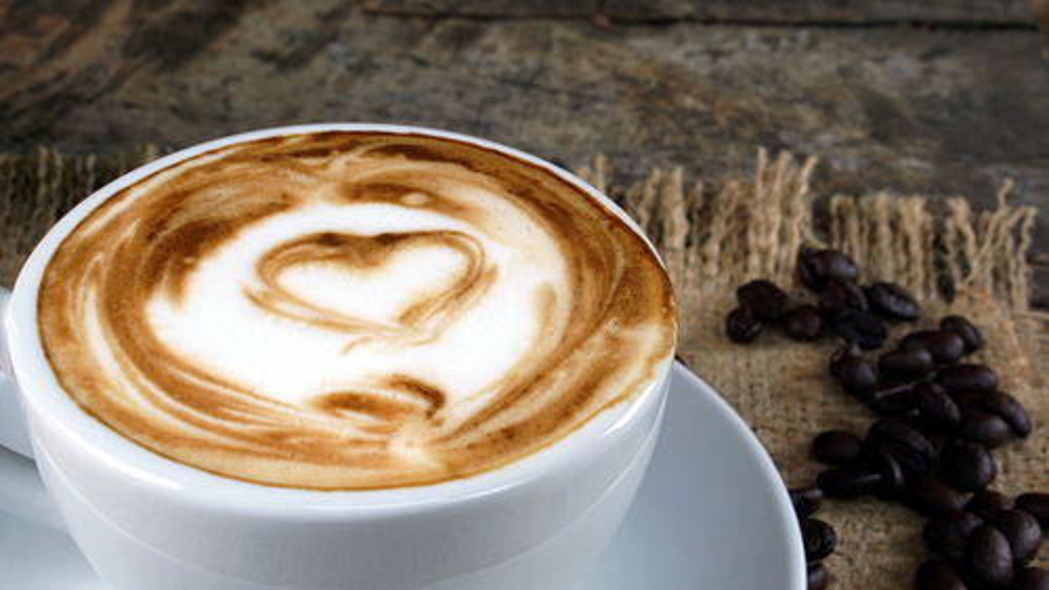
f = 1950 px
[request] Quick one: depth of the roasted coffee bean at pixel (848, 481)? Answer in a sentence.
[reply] The distance between the lens and the roasted coffee bean at pixel (848, 481) is 34.1 cm.
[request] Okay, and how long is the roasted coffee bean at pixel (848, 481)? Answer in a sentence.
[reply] From one end to the other, the roasted coffee bean at pixel (848, 481) is roughly 1.1 cm.
